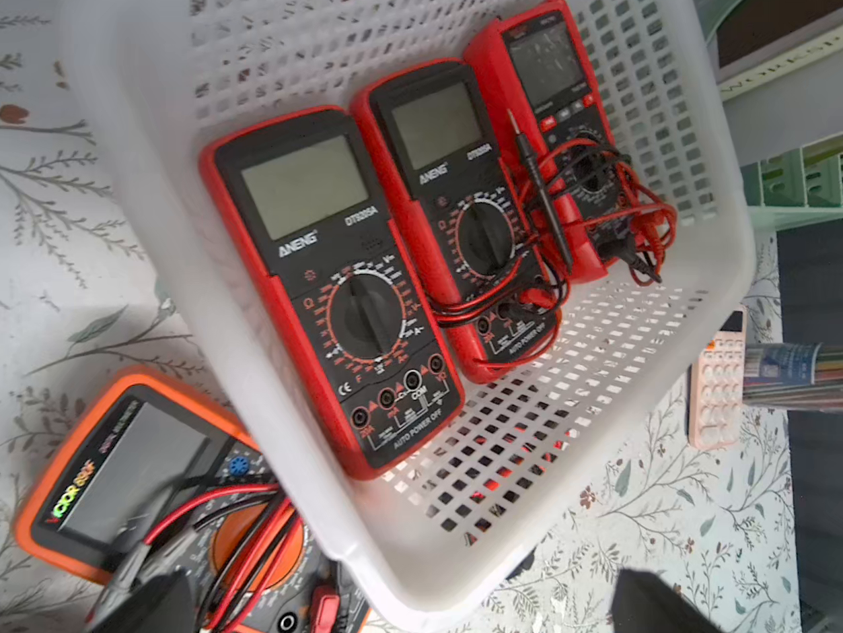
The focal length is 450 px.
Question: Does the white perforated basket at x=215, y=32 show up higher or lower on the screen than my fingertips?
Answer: higher

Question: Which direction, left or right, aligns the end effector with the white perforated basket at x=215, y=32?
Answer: left

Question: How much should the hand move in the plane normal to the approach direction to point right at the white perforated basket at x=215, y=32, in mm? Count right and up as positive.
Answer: [-70, 108]

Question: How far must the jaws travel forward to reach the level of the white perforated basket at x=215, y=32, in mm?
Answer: 144

